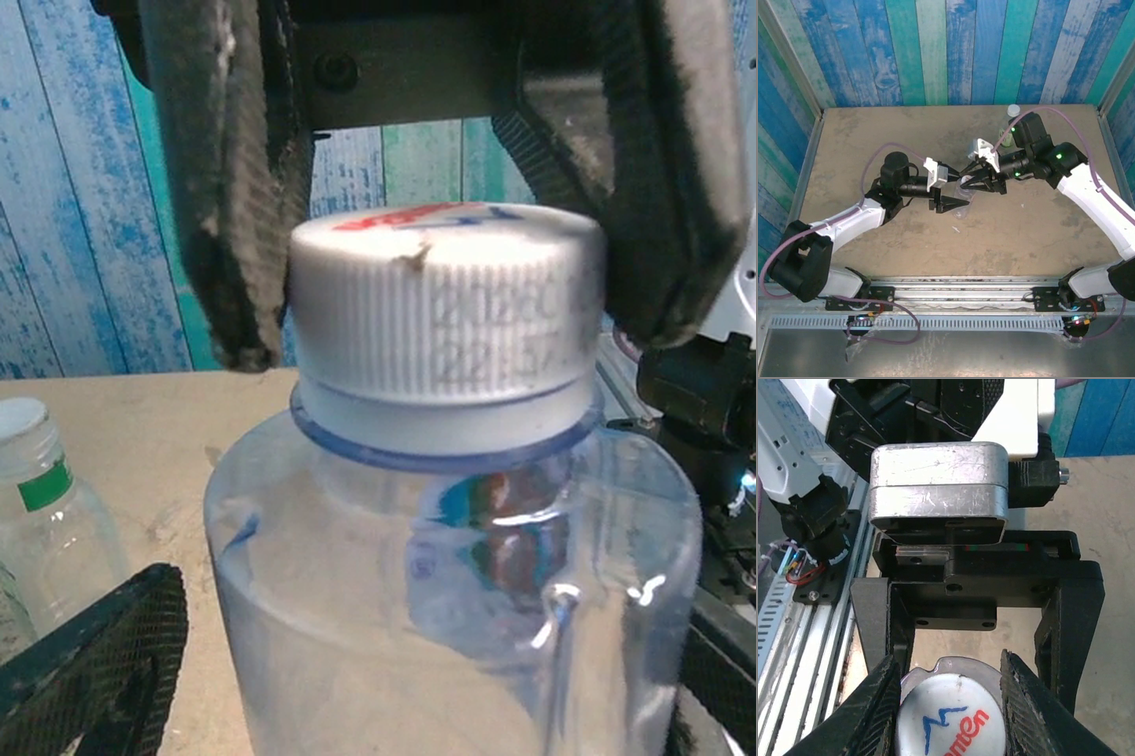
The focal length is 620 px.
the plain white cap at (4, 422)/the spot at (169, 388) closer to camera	plain white cap at (4, 422)
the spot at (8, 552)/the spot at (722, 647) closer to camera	spot at (722, 647)
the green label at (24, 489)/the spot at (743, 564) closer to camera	green label at (24, 489)
